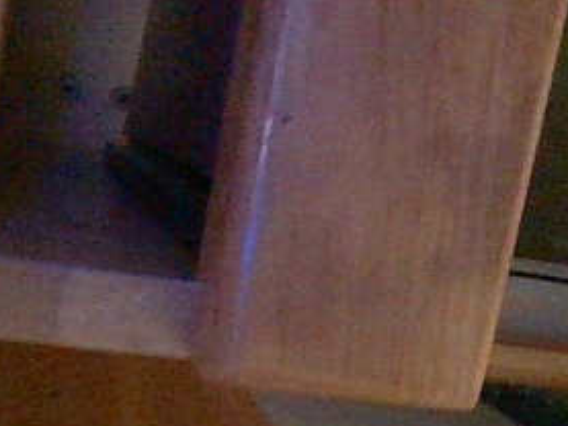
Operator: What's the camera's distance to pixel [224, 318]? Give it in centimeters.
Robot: 11.6 cm or so.
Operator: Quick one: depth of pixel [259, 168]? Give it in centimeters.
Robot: Maybe 11.4 cm.
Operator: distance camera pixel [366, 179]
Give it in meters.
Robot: Maybe 0.117 m.
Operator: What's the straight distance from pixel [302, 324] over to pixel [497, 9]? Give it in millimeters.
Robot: About 52 mm.
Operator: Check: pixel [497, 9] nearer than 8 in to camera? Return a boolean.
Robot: true
